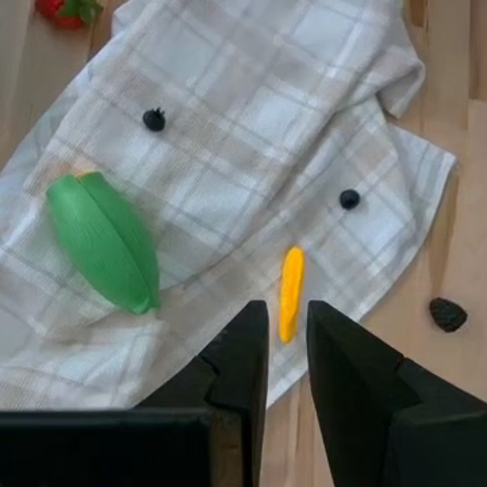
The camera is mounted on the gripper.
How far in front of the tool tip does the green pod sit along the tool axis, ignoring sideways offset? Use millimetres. ~131 millimeters.
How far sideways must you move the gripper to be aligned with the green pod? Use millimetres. 94 millimeters to the left.
